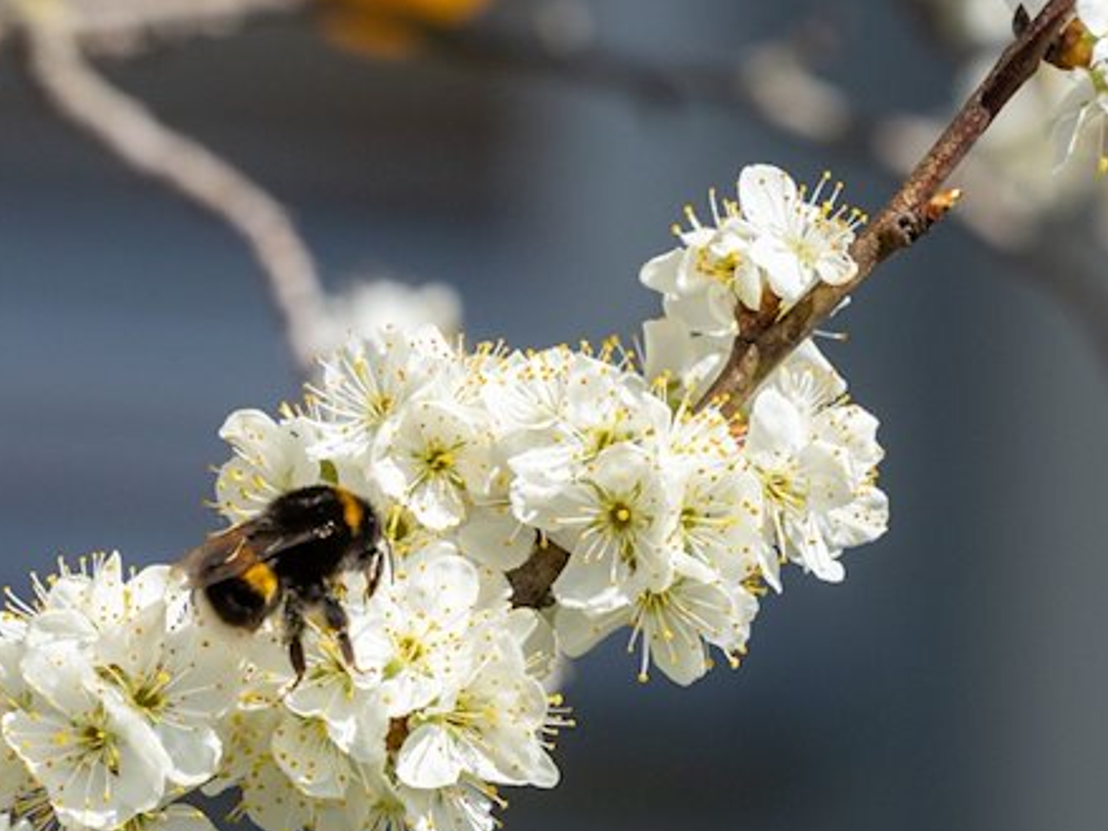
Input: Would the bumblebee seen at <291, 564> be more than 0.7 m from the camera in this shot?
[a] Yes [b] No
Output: [b] No
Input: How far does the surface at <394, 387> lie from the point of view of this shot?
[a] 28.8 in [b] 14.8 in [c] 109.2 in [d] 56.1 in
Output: [b] 14.8 in
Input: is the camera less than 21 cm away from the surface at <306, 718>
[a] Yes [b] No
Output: [b] No
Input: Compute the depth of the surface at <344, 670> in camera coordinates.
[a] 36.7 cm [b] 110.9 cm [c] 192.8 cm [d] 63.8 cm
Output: [a] 36.7 cm
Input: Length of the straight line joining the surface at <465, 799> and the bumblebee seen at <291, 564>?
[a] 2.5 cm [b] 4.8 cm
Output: [a] 2.5 cm
